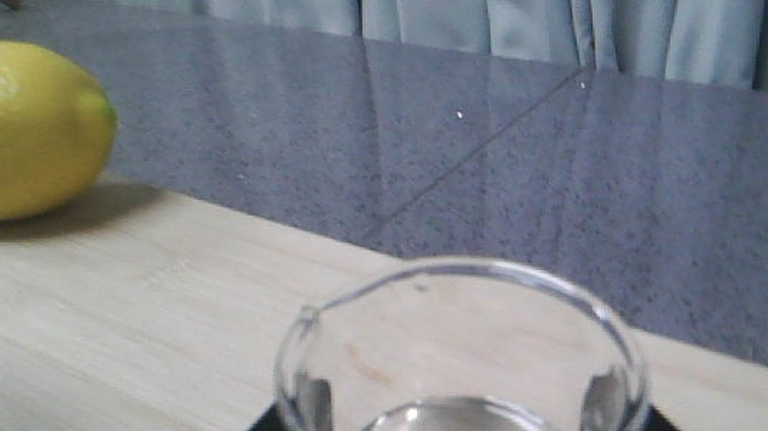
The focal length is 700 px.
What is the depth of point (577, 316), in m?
0.11
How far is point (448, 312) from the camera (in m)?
0.11
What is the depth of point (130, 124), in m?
0.43
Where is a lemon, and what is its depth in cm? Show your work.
Position in the image: (43, 130)
Edge pixels: (58, 53), (58, 206)
Apparent span = 206 - 53 = 153 px
Real span ≈ 5.7 cm
Distance from the camera = focal length * real span / apparent span = 700 * 5.7 / 153 = 26.1 cm
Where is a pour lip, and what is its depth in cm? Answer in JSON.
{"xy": [309, 318], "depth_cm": 10.5}
